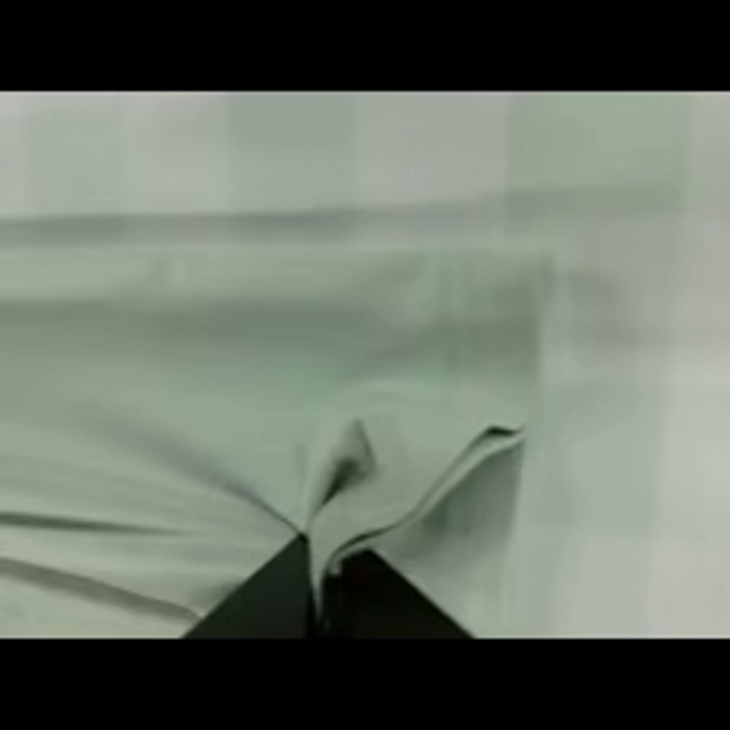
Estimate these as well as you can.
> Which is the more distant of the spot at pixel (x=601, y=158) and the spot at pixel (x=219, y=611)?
the spot at pixel (x=601, y=158)
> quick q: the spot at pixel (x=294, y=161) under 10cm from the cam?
no
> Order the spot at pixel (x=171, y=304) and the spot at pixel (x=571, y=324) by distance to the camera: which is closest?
the spot at pixel (x=571, y=324)
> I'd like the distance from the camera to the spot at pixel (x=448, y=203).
19.1cm
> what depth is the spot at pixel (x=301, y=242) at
21.0cm
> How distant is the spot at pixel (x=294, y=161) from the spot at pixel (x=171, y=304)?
5.8cm
